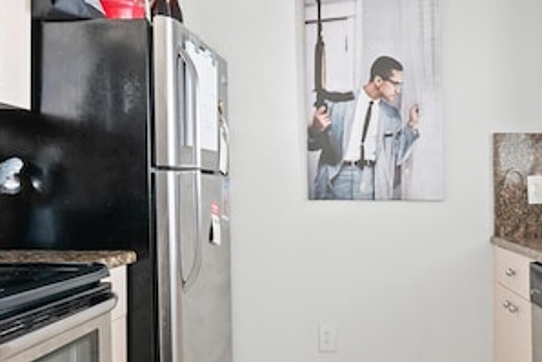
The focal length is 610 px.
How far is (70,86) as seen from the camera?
83.6 inches

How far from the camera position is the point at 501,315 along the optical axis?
254 centimetres

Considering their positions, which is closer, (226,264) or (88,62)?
(88,62)

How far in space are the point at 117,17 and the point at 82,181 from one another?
622 millimetres

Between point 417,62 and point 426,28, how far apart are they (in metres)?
0.16

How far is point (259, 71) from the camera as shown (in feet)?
9.43

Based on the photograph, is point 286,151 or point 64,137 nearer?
point 64,137

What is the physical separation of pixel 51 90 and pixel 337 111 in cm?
122

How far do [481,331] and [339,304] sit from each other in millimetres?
671

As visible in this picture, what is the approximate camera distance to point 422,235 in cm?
274

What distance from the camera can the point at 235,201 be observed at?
113 inches

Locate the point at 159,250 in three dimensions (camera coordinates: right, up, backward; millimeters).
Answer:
(-355, -228, -2038)

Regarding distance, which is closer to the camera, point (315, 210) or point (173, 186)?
point (173, 186)

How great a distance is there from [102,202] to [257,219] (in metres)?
0.92

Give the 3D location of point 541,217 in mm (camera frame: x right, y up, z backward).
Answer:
(1257, -168, -2693)

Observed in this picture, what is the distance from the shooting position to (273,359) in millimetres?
2815

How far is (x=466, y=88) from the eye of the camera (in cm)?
276

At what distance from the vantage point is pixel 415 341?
273cm

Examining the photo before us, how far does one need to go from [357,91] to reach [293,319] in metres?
1.09

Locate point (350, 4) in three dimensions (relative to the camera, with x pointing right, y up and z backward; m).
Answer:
(0.37, 0.81, -2.82)

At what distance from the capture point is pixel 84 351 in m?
1.59
